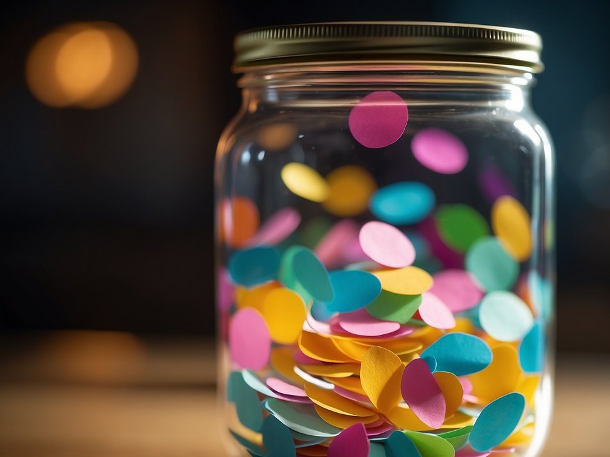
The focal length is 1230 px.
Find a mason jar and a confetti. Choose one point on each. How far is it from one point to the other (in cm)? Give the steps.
Mason jar: pixel (385, 262), depth: about 35.2 cm
Confetti: pixel (300, 418), depth: about 33.6 cm
Difference across the image: about 4.9 cm
Depth difference = 35.2 - 33.6 = 1.6 cm
Distance = sqrt(difference across the image^2 + depth difference^2) = sqrt(4.9^2 + 1.6^2) = 5.2 cm
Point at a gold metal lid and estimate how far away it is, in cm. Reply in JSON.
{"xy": [388, 45], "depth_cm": 33.3}
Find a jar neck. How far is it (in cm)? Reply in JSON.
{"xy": [386, 78], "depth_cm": 34.9}
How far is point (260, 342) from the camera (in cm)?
35.8
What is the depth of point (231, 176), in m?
0.39
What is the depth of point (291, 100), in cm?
36.7
